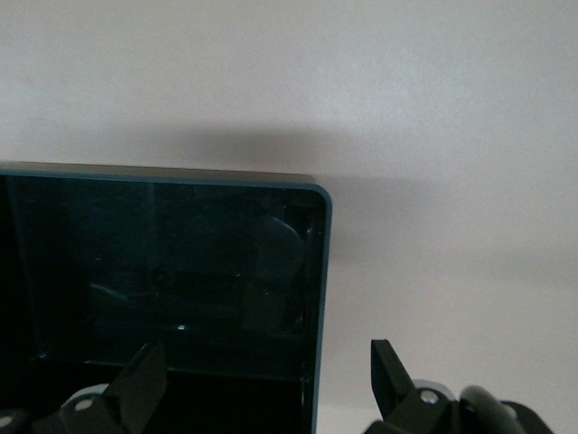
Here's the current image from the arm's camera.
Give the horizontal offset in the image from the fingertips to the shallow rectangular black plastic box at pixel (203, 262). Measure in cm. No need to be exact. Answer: left: 8 cm
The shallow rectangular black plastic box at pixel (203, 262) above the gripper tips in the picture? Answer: yes
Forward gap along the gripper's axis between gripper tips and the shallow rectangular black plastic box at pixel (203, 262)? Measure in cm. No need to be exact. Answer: 19 cm
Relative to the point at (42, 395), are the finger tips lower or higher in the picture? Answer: higher
